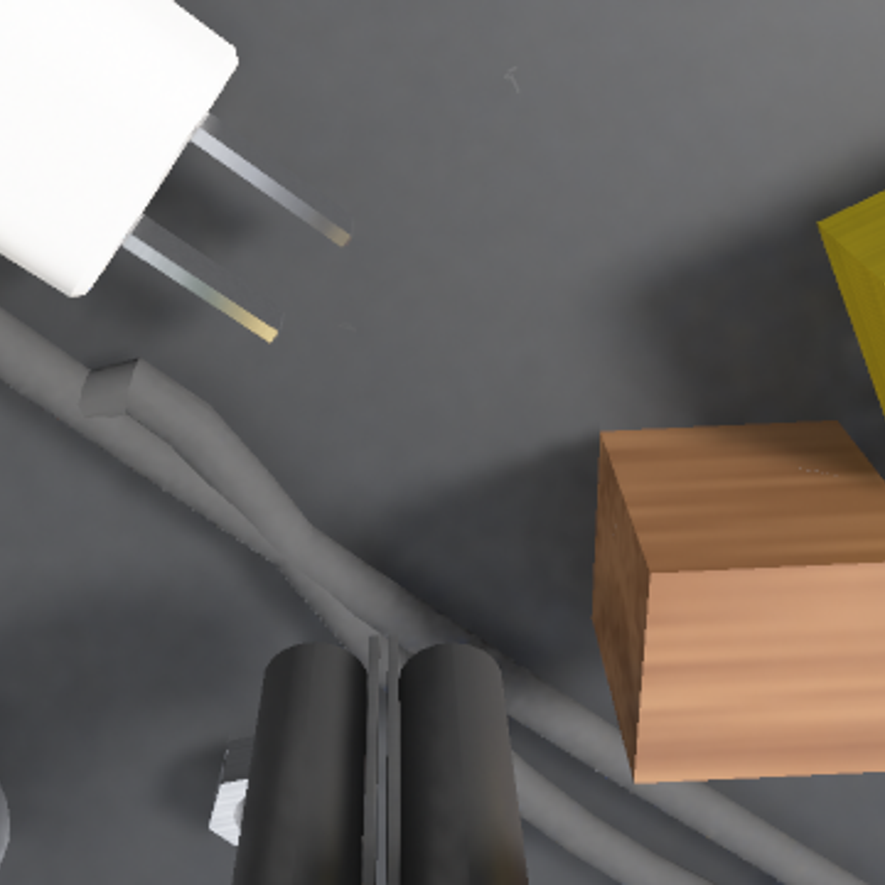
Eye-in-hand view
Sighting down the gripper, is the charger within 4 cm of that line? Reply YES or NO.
NO
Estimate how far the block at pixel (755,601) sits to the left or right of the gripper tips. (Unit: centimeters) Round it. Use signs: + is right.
4
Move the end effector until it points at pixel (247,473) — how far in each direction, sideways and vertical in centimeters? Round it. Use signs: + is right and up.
[-2, 2]
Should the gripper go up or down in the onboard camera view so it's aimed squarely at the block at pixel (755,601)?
up
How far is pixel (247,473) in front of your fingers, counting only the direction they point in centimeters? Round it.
2
